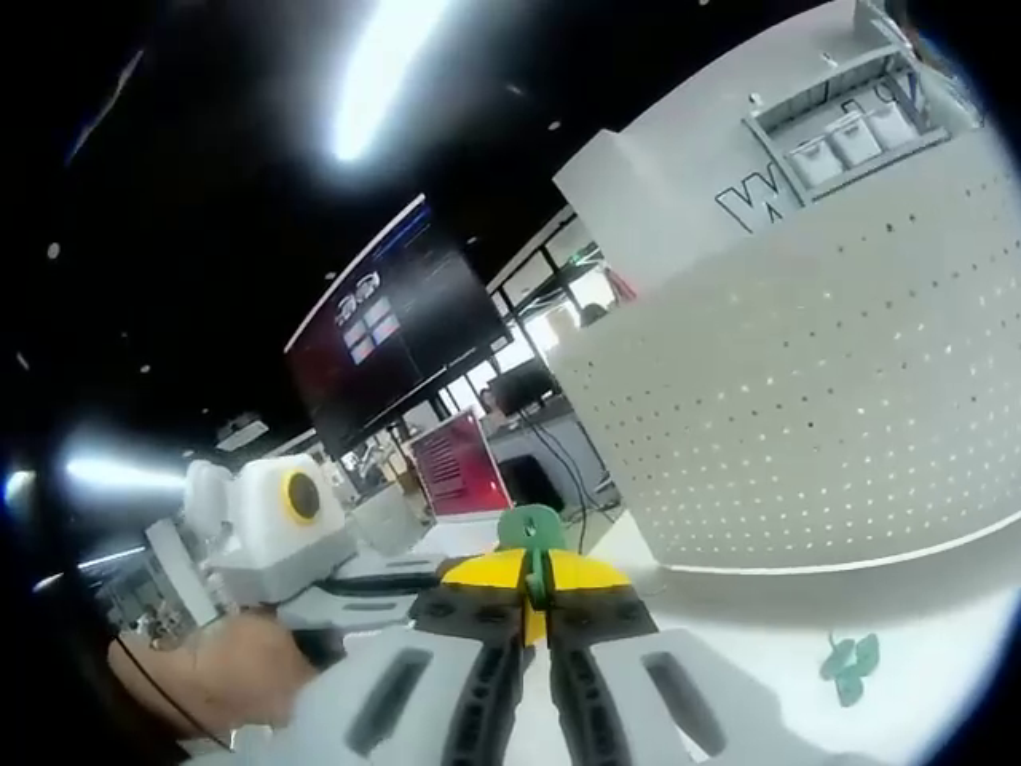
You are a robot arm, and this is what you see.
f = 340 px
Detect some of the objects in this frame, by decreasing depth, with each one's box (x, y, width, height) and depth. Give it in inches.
- black computer monitor: [488, 359, 72, 56], 115.1 in
- black office chair: [498, 455, 67, 57], 104.0 in
- large black display screen: [286, 201, 220, 252], 24.1 in

